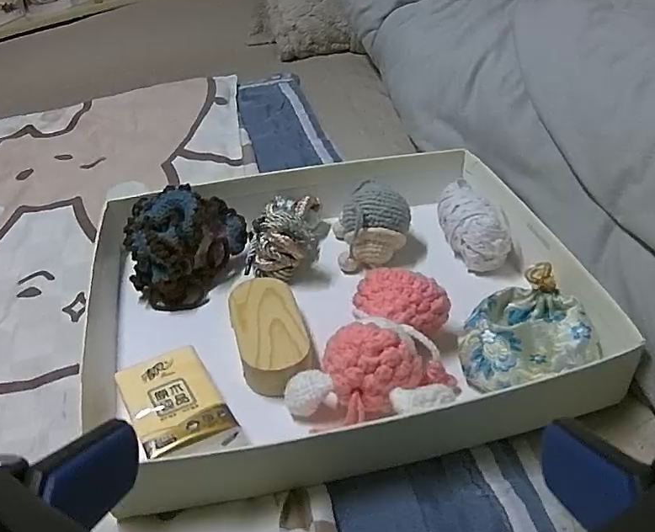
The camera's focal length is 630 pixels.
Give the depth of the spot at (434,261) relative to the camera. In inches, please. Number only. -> 18.8
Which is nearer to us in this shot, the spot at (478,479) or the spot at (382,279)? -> spot at (478,479)
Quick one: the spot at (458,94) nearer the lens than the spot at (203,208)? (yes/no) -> No
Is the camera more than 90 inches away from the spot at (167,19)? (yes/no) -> No
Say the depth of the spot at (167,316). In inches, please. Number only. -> 17.2
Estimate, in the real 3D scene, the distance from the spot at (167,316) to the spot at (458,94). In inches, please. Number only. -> 13.4
